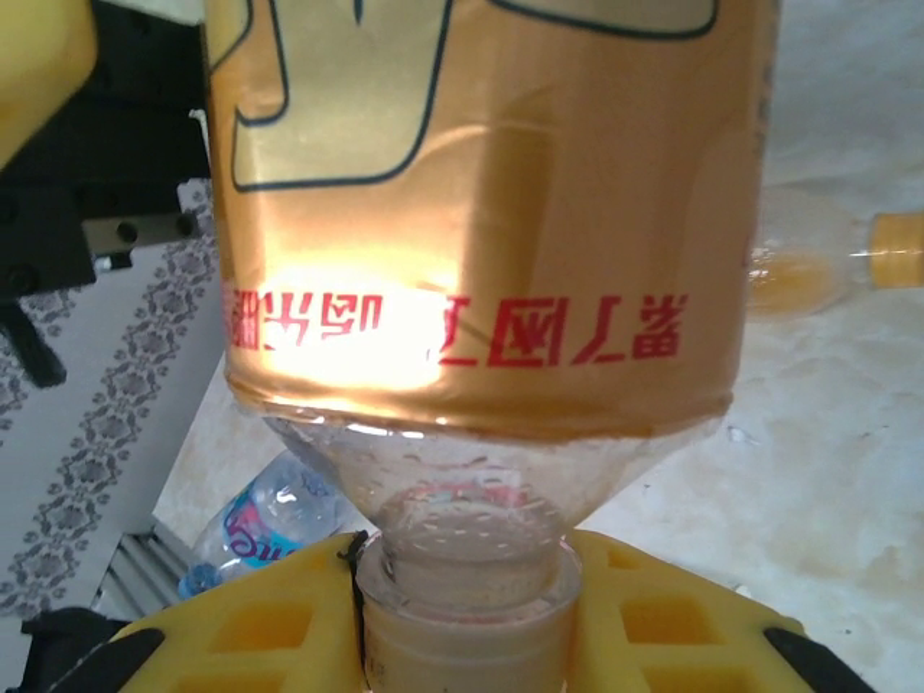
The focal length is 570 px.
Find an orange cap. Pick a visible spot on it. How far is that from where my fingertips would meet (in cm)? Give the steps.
Where the fingertips would meet: pixel (466, 567), depth ~ 9.3 cm
Orange cap: pixel (897, 244), depth ~ 21.9 cm
Ahead = object depth - fingertip depth = 21.9 - 9.3 = 12.6 cm
Right of the fingertips ~ 16.9 cm
Down from the fingertips ~ -7.7 cm
Total distance = sqrt(ahead**2 + right**2 + down**2) = sqrt(12.6**2 + 16.9**2 + (-7.7)**2) = 22.4 cm
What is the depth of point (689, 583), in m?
0.073
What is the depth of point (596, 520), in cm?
30.7
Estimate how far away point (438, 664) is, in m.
0.068
